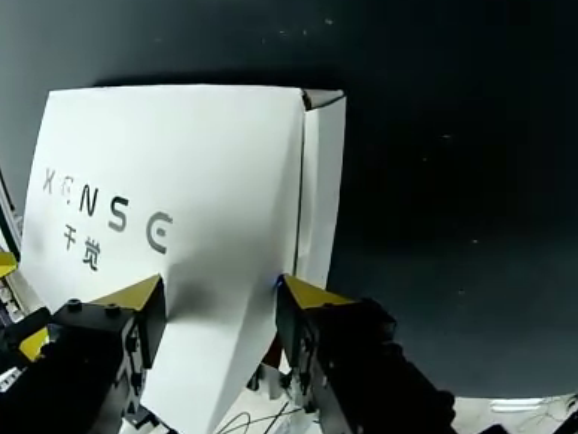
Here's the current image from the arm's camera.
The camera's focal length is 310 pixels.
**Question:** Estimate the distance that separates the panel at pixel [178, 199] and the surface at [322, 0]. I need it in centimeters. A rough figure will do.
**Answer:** They're about 10 centimeters apart.

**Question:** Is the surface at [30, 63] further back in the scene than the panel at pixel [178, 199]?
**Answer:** yep

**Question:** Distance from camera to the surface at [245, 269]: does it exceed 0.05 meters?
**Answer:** yep

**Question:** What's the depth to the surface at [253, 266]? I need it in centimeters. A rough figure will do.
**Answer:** Estimated at 10 centimeters.

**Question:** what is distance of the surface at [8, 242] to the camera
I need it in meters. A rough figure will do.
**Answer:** The surface at [8, 242] sits about 0.92 meters away.

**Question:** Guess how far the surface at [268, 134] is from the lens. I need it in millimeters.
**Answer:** Roughly 98 millimeters.

